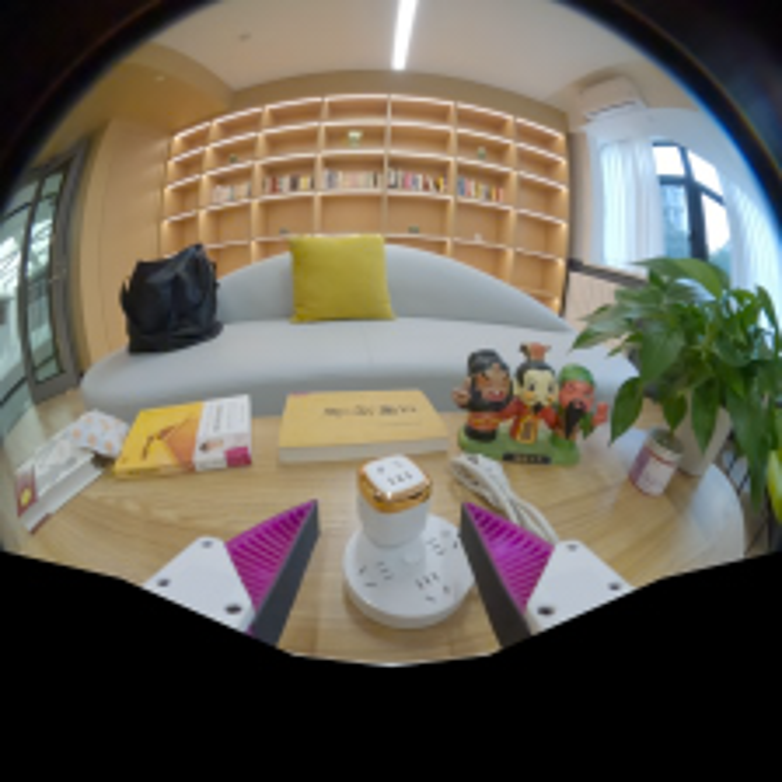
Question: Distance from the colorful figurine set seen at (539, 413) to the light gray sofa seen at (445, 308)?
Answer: Approx. 980 millimeters.

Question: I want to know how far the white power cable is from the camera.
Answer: Approx. 281 millimeters.

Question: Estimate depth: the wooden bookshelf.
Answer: Approx. 2193 millimeters.

